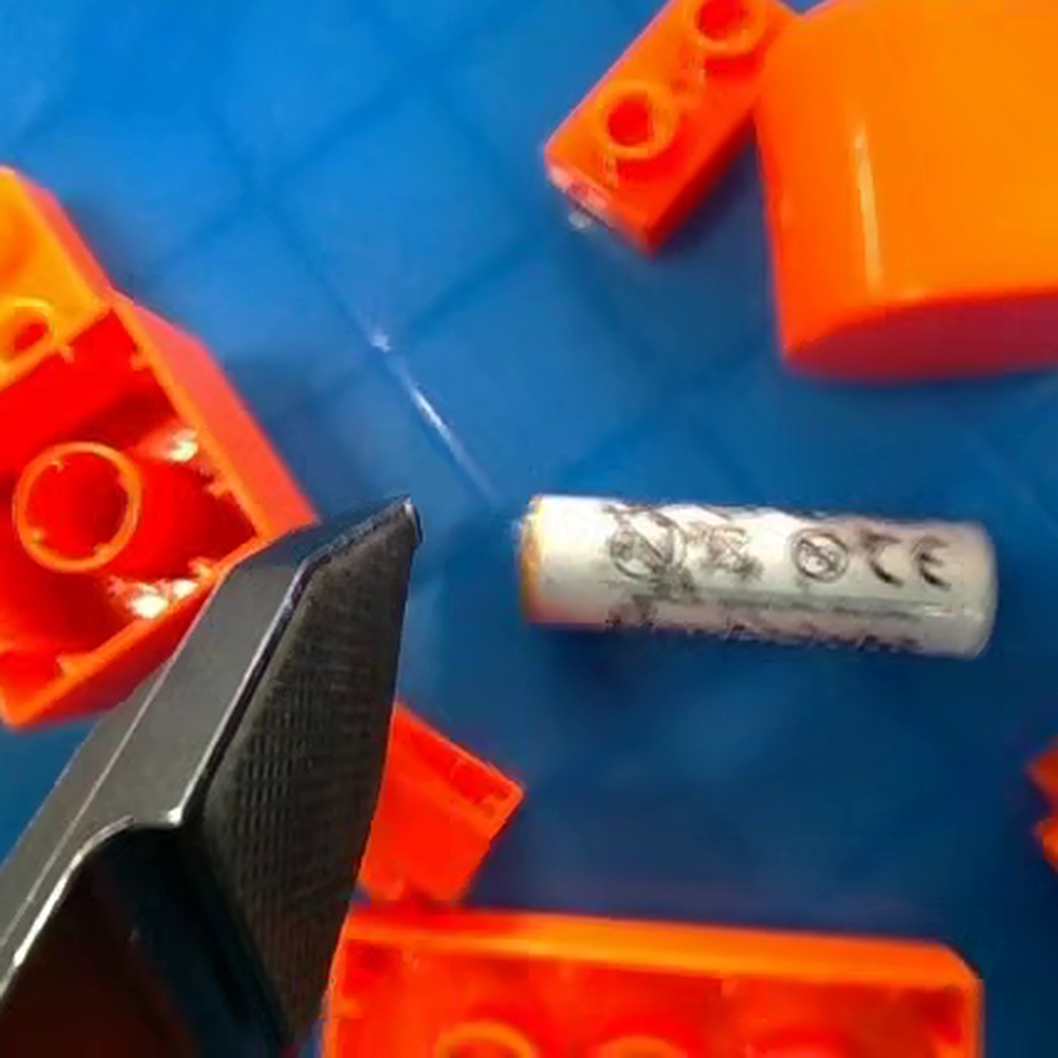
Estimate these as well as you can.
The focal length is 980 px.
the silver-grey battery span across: 0.013 m.
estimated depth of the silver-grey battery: 0.099 m.
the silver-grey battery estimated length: 0.048 m.
